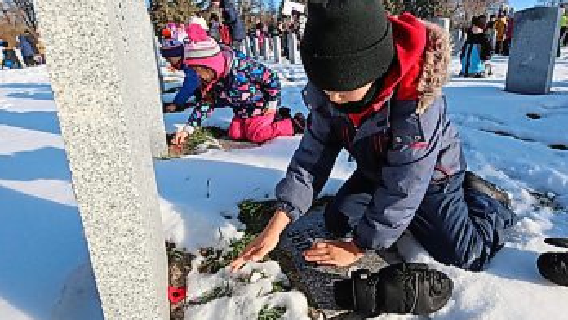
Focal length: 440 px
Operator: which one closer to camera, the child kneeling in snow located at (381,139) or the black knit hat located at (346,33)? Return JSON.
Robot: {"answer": "black knit hat"}
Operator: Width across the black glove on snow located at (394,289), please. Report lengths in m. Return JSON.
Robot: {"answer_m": 0.097}
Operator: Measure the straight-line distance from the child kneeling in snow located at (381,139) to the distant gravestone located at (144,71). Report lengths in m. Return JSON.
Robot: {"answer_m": 1.250}
